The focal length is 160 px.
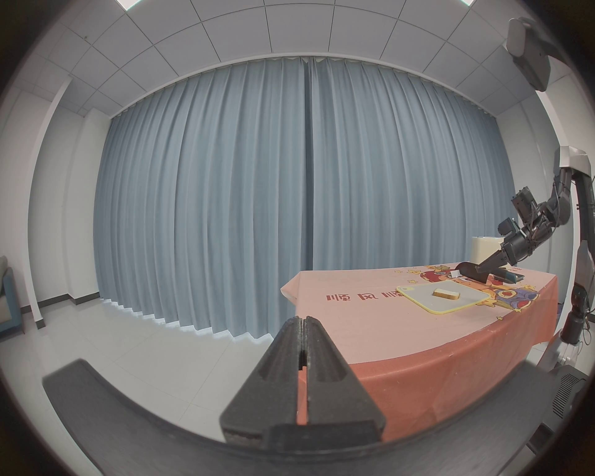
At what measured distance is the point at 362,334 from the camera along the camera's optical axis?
0.826 ft

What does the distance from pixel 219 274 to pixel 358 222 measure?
1226mm

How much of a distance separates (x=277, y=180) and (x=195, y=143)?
91.9cm

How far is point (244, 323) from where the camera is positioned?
130.9 centimetres

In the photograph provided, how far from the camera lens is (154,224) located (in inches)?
48.88

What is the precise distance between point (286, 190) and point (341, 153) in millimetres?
547

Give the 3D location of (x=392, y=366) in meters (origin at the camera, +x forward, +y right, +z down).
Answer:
(0.165, 0.133, 0.180)

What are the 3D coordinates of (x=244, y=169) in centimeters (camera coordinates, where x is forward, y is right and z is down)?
(124.6, -43.4, -56.1)

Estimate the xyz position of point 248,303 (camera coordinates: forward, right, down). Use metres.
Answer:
(1.276, -0.407, 0.565)

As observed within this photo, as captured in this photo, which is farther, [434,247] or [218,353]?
[434,247]

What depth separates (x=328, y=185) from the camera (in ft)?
4.010

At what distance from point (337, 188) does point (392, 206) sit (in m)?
0.489

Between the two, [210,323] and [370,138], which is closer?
[370,138]

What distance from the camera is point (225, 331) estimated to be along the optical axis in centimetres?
131.0

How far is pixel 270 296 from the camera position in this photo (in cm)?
124.7

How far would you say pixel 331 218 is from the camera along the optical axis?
121.9cm

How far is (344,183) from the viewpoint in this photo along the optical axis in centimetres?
119.9

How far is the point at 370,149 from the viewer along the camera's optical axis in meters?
1.190

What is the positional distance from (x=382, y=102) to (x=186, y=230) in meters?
2.227

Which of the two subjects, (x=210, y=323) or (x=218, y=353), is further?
(x=210, y=323)

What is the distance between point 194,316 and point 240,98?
2.117 metres
